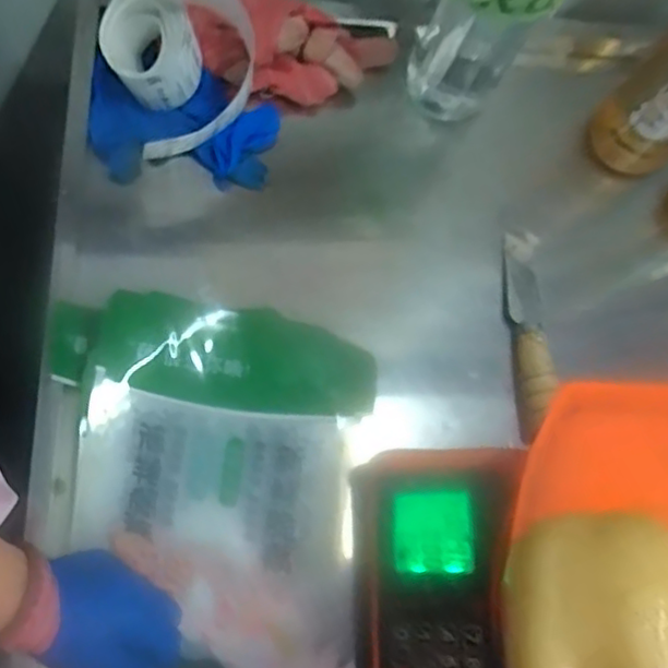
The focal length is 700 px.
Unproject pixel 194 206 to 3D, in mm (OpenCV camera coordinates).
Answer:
(-128, -110, 651)

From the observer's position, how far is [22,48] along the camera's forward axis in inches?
29.55

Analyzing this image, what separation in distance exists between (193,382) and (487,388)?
3.409ft

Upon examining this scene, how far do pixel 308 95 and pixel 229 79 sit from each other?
2.80 inches

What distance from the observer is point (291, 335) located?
584mm

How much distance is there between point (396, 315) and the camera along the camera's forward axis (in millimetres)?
1455

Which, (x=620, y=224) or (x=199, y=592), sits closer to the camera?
(x=199, y=592)

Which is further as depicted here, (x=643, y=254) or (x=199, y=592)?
(x=643, y=254)

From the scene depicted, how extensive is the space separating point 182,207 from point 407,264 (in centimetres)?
77.9

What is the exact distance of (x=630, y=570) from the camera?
0.349 meters

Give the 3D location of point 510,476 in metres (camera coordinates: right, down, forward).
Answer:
(0.113, 0.098, 0.494)

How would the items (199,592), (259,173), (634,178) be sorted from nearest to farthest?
(199,592) → (259,173) → (634,178)

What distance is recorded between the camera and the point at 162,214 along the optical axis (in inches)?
25.53

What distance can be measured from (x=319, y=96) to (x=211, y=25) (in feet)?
0.359

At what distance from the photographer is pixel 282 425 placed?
21.86 inches

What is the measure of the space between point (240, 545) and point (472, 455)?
0.580 feet

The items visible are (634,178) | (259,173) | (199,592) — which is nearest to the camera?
(199,592)

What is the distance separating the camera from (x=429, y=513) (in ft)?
1.673

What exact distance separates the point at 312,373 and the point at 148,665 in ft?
0.854

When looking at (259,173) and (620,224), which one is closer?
(259,173)

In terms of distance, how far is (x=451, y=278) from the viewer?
1398 millimetres

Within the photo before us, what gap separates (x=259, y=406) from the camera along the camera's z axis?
0.556 m

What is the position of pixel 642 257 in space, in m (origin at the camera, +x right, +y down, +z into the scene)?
(0.271, -0.058, 0.759)
